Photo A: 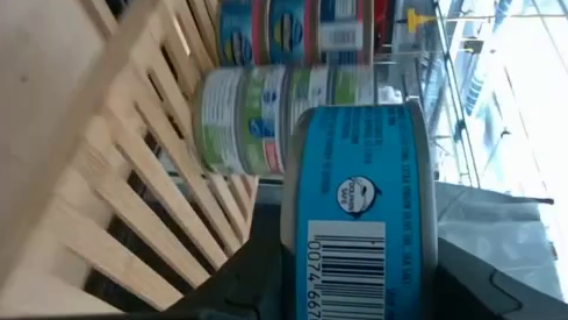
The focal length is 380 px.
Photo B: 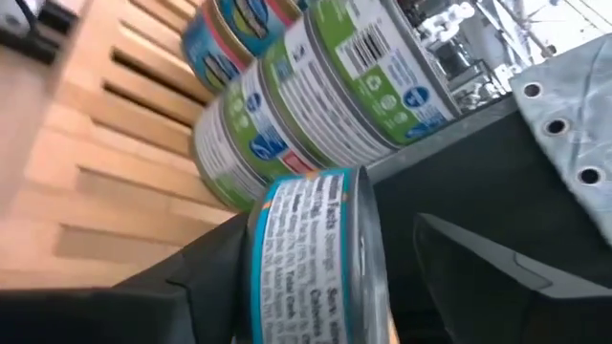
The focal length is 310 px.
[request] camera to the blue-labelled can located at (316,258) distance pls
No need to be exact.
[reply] approx. 8 cm
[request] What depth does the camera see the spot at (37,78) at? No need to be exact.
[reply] approx. 30 cm
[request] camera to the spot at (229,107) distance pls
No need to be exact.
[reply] approx. 16 cm
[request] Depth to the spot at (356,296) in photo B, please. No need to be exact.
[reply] approx. 8 cm
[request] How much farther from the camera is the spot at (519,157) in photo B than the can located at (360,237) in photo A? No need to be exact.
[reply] 85 cm
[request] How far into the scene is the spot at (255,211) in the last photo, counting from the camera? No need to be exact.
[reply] approx. 9 cm
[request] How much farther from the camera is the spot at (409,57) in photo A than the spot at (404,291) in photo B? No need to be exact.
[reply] 334 cm
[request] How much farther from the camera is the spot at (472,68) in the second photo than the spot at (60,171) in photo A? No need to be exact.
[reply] 374 cm
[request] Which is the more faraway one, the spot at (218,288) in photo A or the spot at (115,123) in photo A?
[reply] the spot at (115,123) in photo A
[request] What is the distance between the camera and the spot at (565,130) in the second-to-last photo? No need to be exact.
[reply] approx. 332 cm
